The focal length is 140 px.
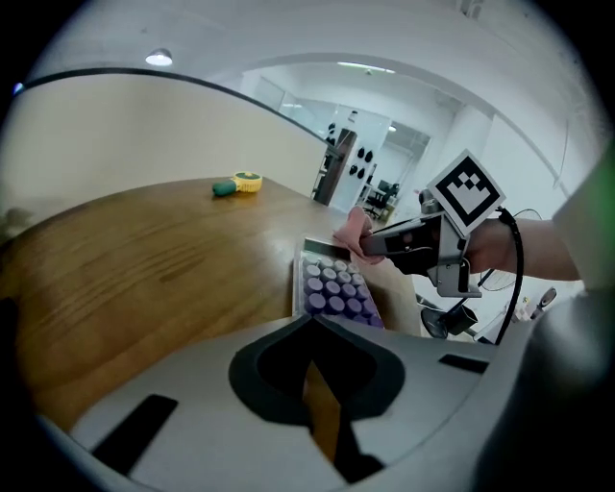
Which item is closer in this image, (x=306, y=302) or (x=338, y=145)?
(x=306, y=302)

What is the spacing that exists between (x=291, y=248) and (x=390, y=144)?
440.9 centimetres

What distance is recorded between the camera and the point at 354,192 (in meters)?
3.278

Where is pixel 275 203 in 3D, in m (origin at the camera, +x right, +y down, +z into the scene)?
(-0.088, -0.109, 0.366)

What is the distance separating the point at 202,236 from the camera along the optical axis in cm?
18.2

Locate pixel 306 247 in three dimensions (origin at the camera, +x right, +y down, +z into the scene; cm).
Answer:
(-0.4, 0.4, 20.5)

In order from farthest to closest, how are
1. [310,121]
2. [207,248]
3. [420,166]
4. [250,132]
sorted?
[310,121] > [420,166] > [250,132] > [207,248]

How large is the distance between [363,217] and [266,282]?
155 millimetres

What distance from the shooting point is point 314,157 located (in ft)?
2.772

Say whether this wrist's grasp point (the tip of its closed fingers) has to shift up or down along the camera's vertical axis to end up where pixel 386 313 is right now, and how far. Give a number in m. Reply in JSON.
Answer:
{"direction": "down", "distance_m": 0.043}

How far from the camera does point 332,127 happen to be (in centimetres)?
285.4

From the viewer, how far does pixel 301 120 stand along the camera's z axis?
304.2 centimetres

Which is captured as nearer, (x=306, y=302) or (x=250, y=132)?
(x=306, y=302)

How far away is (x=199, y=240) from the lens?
0.174 meters

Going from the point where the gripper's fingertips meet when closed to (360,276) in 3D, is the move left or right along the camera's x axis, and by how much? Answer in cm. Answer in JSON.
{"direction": "right", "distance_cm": 5.6}

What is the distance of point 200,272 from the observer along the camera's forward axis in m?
0.139

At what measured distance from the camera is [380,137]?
2.551 metres

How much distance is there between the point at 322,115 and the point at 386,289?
13.533ft

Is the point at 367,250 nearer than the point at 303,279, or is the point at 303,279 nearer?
the point at 303,279

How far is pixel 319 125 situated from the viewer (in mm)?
2941

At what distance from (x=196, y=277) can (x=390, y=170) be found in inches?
176.48

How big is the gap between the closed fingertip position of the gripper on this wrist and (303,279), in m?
0.051

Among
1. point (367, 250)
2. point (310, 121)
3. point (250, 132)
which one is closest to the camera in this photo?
point (367, 250)

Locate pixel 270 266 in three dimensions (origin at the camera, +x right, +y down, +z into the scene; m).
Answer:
(-0.050, 0.029, 0.185)

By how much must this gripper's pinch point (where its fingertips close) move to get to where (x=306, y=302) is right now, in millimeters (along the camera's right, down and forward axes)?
(-11, 3, 26)

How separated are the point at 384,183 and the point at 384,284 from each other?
4458 millimetres

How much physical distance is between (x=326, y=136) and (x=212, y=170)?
359.6 centimetres
